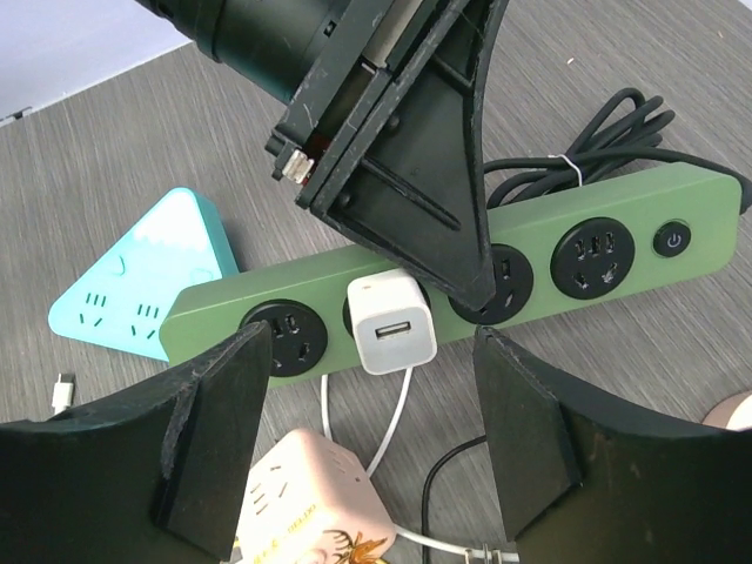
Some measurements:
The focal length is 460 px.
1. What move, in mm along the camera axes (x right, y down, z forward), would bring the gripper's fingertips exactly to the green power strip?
(136, -52, 38)
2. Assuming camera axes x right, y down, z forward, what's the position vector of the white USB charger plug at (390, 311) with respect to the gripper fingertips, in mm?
(7, -8, 8)
